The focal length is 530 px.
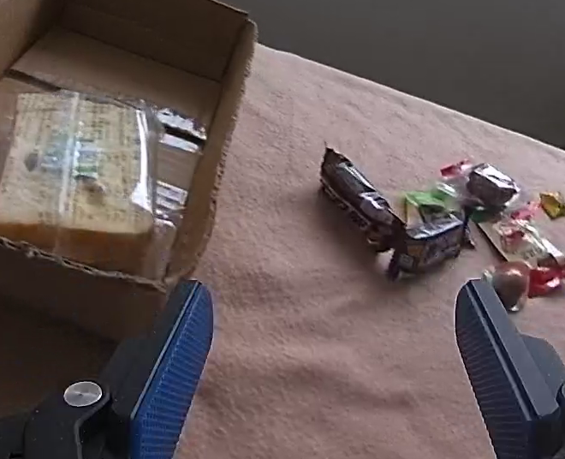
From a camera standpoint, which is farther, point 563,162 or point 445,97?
point 445,97

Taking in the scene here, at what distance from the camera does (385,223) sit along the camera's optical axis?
0.33 metres

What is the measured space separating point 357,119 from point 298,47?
53.9 cm

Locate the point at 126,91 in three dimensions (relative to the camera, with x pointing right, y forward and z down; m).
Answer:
(-0.112, 0.352, -0.095)

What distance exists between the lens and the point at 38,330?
219 mm

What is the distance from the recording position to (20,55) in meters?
0.33

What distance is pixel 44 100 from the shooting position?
26.8cm

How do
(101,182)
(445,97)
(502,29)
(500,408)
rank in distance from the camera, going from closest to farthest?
(500,408)
(101,182)
(502,29)
(445,97)

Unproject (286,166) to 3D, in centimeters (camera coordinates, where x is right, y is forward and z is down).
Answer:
(0.3, 36.9, -4.4)

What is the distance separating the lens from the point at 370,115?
0.46 meters

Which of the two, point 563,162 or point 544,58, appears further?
point 544,58

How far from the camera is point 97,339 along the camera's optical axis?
226 millimetres

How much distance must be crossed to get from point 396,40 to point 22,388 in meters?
0.90

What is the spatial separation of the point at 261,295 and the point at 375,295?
74 mm

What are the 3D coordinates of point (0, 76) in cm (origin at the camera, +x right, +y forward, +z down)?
(-19.5, 31.2, -9.6)

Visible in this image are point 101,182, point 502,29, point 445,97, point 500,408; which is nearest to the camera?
point 500,408

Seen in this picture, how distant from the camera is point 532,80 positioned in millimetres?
995

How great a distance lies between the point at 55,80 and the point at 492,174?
35.1cm

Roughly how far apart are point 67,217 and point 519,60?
3.267 ft

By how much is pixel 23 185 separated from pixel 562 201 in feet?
1.54

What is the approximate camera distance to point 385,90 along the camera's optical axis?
0.50 meters

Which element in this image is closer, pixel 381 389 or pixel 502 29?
pixel 381 389

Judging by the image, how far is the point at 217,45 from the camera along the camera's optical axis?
0.38 metres
